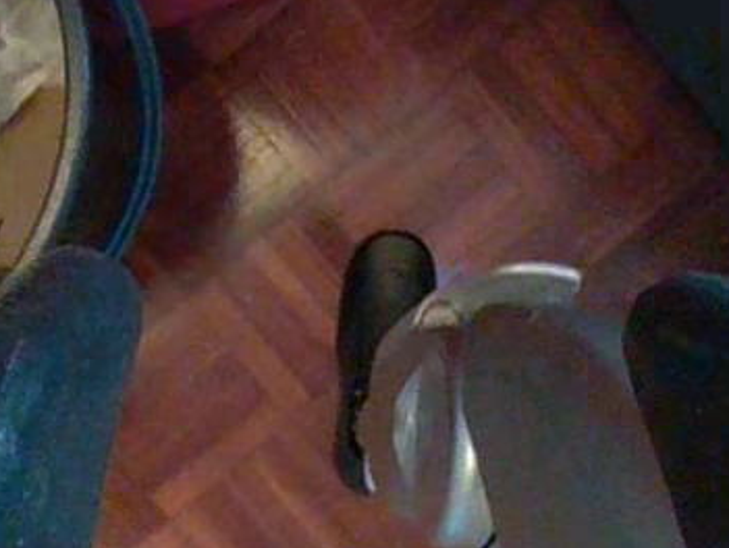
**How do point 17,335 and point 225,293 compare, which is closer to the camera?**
point 17,335

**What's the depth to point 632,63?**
62.0 centimetres

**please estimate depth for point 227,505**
63.2 centimetres

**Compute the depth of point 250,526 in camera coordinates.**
63.4 centimetres

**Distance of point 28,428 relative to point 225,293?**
56.0 centimetres

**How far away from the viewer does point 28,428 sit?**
6.5 centimetres

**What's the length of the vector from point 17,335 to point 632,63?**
61.5 centimetres

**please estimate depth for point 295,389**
62.9 centimetres

